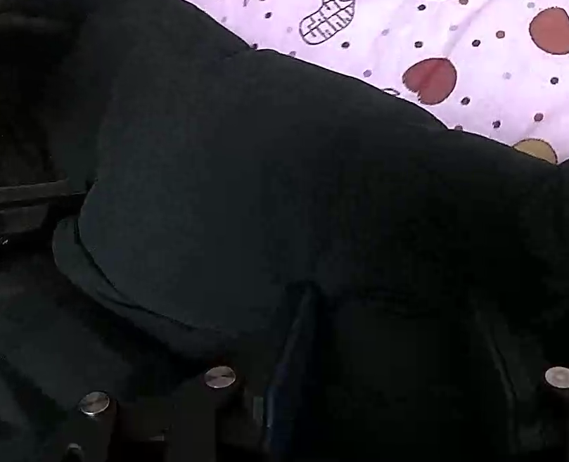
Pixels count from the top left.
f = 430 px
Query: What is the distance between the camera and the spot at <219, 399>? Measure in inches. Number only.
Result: 2.8
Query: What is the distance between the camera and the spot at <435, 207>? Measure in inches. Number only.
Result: 3.7
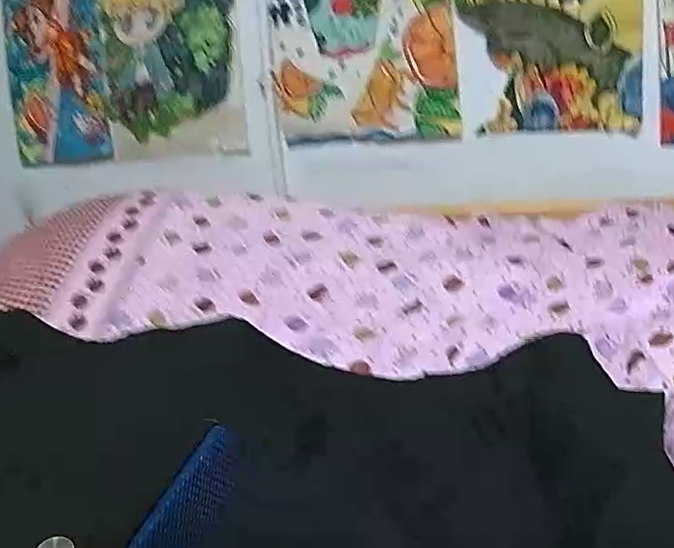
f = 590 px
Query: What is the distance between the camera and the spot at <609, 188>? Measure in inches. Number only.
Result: 29.8
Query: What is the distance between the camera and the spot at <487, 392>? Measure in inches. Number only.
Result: 13.1
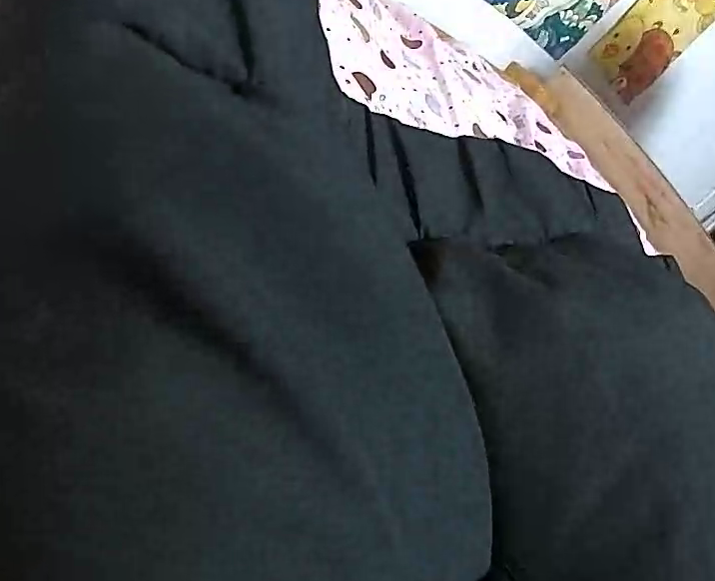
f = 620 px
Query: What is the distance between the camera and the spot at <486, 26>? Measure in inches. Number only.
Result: 30.2
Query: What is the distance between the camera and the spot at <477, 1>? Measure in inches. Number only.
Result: 28.4
